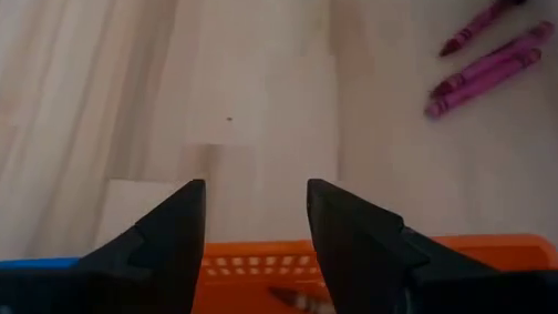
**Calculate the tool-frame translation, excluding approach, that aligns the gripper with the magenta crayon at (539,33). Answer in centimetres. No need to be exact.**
19cm to the right, 4cm up

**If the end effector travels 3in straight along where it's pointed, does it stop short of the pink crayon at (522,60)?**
yes

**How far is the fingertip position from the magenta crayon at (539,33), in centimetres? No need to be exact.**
about 23cm

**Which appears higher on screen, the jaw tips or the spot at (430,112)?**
the spot at (430,112)

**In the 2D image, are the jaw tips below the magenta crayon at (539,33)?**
yes

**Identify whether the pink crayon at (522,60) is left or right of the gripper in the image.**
right

